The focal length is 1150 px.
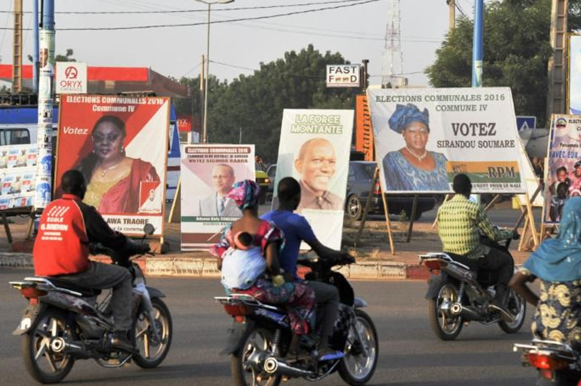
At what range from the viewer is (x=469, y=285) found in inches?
435

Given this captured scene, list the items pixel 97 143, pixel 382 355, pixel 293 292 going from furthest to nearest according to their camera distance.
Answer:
pixel 97 143 → pixel 382 355 → pixel 293 292

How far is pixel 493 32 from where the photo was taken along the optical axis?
5370 cm

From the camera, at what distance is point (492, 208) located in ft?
116

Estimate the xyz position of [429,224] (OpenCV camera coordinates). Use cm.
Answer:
(326, 75, 2680)

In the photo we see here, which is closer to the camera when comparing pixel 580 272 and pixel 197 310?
pixel 580 272

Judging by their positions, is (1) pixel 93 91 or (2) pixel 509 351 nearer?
(2) pixel 509 351

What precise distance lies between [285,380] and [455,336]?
274cm

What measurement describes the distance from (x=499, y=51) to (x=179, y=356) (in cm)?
4648

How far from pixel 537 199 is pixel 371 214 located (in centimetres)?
461

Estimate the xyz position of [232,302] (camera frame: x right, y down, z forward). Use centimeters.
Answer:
(-39, 73, 757)

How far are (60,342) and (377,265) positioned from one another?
8842 mm

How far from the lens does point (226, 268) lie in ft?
25.7

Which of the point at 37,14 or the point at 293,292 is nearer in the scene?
the point at 293,292

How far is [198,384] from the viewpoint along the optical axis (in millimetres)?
8516

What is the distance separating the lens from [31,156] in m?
18.7

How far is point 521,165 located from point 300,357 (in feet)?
37.0

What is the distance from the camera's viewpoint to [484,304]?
11100 millimetres

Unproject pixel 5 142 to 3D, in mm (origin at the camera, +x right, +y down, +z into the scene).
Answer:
(-6219, -1095, 24963)

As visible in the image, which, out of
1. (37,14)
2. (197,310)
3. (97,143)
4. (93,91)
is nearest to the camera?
(197,310)

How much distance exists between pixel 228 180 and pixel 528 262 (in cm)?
1159

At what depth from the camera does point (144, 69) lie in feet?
186

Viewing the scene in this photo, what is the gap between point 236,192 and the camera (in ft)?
26.3
